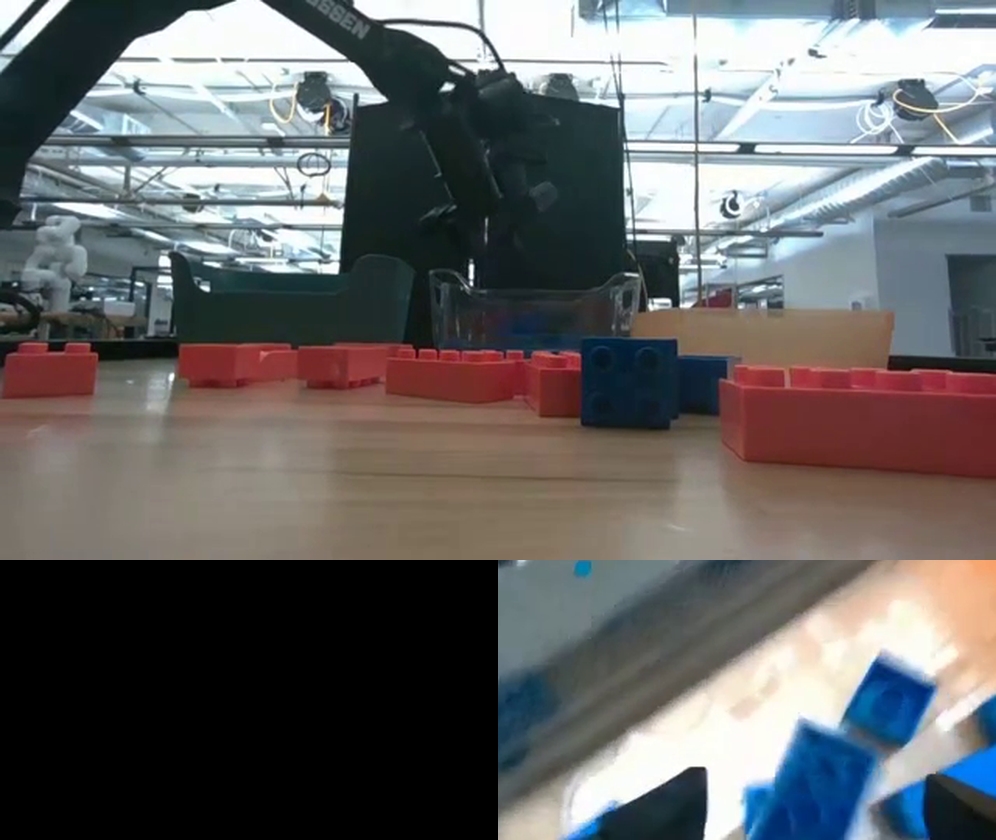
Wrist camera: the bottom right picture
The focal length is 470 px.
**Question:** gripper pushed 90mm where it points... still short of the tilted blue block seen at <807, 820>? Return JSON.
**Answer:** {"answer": false}

